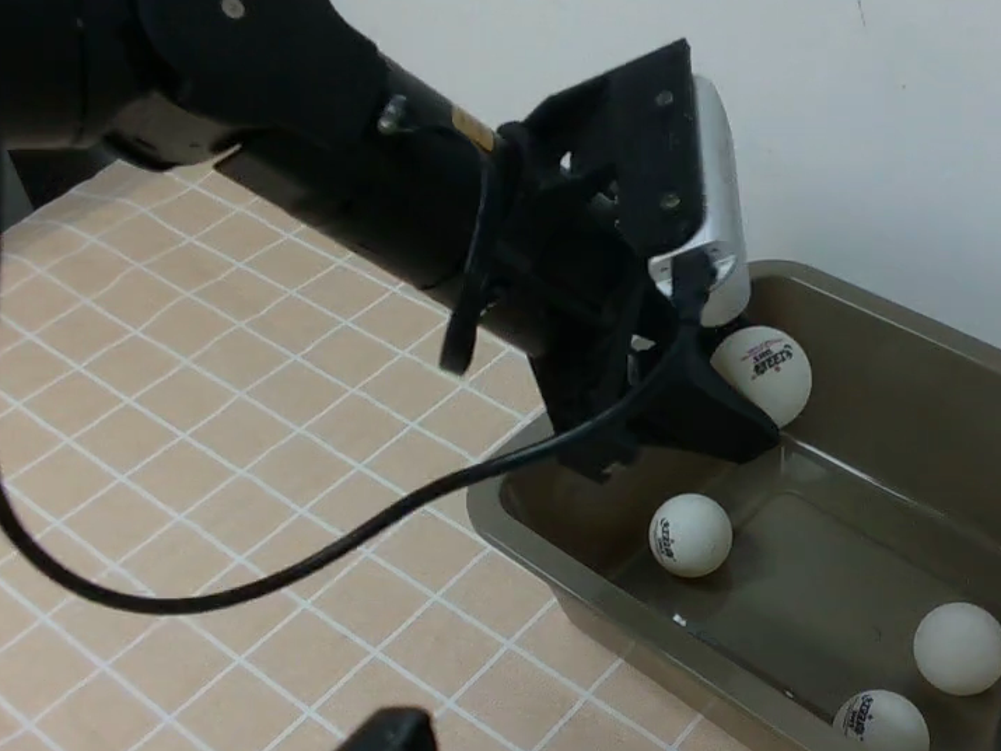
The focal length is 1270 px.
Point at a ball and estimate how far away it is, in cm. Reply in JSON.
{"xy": [962, 646], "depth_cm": 54.0}
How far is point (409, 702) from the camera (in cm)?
57.2
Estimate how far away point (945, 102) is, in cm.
53.5
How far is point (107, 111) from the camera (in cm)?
30.7
